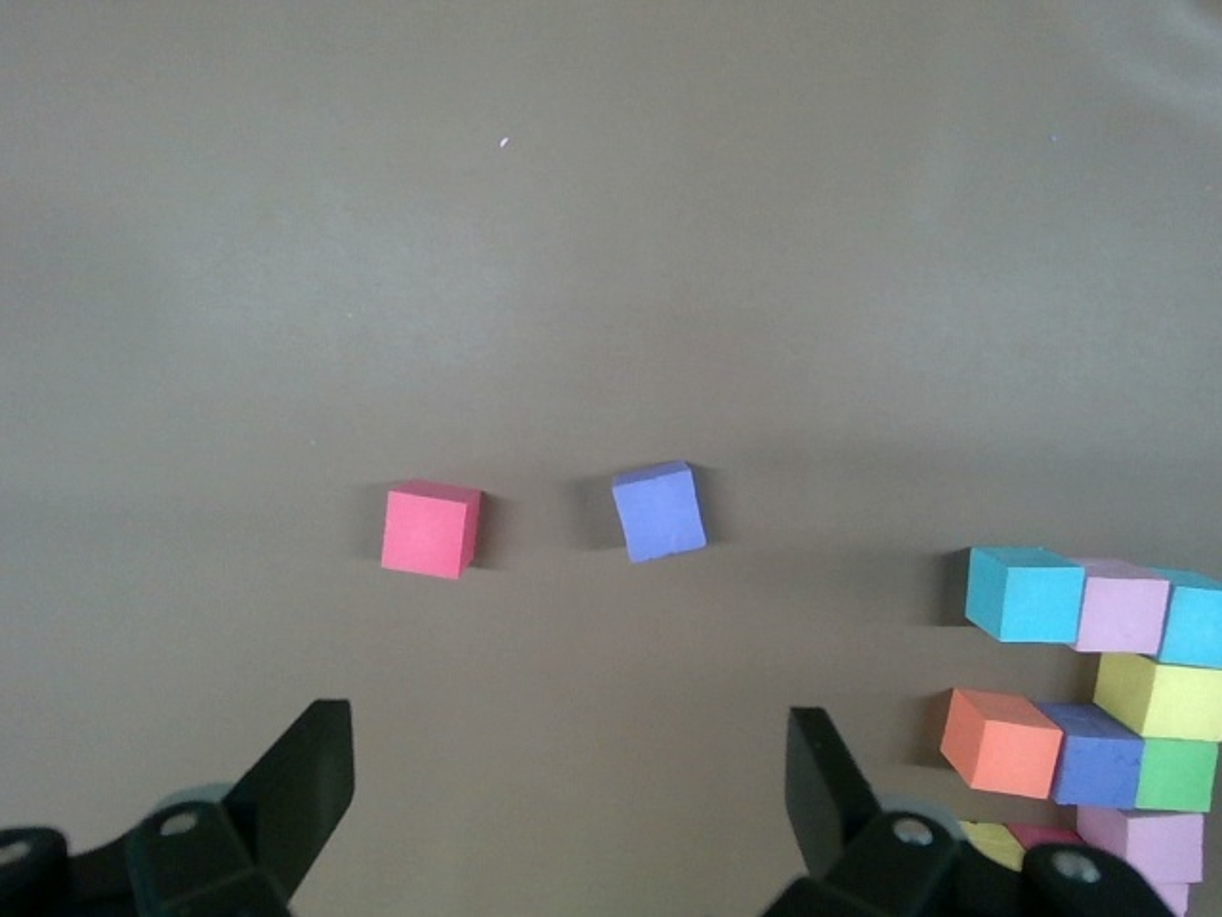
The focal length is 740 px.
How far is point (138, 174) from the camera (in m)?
0.571
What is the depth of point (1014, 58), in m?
0.555
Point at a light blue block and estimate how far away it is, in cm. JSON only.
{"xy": [1024, 591], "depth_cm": 55.3}
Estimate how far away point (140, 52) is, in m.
0.558
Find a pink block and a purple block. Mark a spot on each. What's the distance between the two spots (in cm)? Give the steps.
Pink block: pixel (430, 516), depth: about 54.8 cm
Purple block: pixel (1127, 597), depth: about 55.3 cm
Gap in the image plane: about 52.6 cm
Depth gap = 55.3 - 54.8 = 0.5 cm
Total distance = sqrt(gap in the image plane^2 + depth gap^2) = sqrt(52.6^2 + 0.5^2) = 52.6 cm
